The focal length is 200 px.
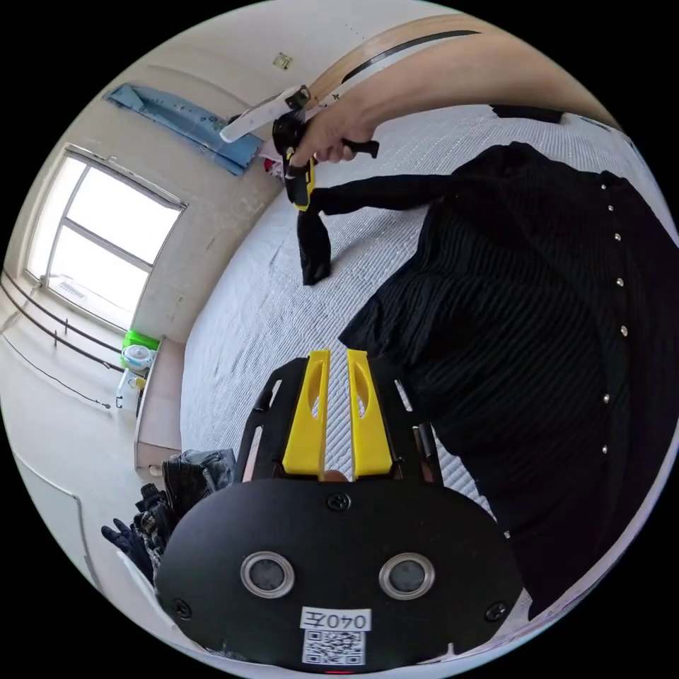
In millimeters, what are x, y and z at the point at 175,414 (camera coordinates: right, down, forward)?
(-1087, 442, 970)

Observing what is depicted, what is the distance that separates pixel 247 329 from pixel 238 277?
21.01 inches

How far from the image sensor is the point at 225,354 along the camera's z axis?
63.4cm

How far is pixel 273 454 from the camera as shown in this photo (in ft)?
0.209

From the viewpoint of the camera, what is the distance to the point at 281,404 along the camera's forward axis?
0.084m

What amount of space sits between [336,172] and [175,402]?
1.629 metres

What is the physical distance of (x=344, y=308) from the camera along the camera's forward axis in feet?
1.048

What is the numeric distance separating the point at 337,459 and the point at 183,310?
1926mm

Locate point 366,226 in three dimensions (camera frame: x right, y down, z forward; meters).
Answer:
(0.049, -0.246, 0.370)

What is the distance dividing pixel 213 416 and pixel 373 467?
0.671 meters

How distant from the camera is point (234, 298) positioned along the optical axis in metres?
0.818

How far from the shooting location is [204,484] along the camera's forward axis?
0.308 meters

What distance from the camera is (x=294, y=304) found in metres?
0.430

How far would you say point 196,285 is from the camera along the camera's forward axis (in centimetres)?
139.6

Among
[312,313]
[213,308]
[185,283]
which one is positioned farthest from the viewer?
[185,283]

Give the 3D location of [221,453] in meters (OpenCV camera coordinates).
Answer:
(-0.291, 0.257, 0.382)

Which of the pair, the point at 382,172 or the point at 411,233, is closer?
the point at 411,233

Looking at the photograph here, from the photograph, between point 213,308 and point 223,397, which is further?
point 213,308

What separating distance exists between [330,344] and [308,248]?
0.199 m

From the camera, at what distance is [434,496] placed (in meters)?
0.045

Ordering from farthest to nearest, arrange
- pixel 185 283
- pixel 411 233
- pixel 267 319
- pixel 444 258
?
pixel 185 283, pixel 267 319, pixel 411 233, pixel 444 258

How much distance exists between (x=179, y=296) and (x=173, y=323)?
0.270 meters
